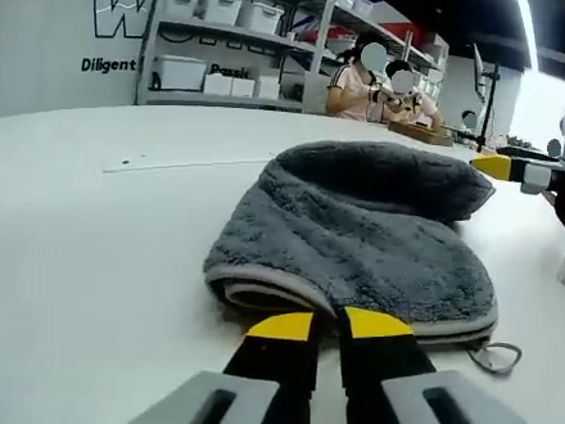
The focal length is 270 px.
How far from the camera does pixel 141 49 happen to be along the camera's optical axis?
1866mm

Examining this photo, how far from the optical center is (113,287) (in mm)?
136

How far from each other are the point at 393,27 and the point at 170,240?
15.891ft

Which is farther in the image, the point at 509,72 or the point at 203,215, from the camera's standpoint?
the point at 509,72

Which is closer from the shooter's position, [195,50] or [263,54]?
[195,50]

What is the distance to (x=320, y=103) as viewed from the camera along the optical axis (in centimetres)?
164.5

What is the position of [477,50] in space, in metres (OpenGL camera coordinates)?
(1.332, 1.134, -1.292)

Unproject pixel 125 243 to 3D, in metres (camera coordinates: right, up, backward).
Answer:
(-0.116, -0.025, -0.175)

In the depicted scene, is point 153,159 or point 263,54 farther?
point 263,54

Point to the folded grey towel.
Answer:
(353, 235)

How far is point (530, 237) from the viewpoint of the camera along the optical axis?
280 millimetres

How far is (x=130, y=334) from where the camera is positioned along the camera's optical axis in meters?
0.112

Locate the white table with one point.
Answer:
(52, 255)

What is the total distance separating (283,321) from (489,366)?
0.413 ft

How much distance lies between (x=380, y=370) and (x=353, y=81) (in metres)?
1.632

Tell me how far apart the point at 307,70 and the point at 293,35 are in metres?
0.700

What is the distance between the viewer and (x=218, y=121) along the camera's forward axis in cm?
66.2

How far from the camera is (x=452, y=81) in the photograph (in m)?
4.723

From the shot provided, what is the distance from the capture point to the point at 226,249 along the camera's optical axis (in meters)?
0.136
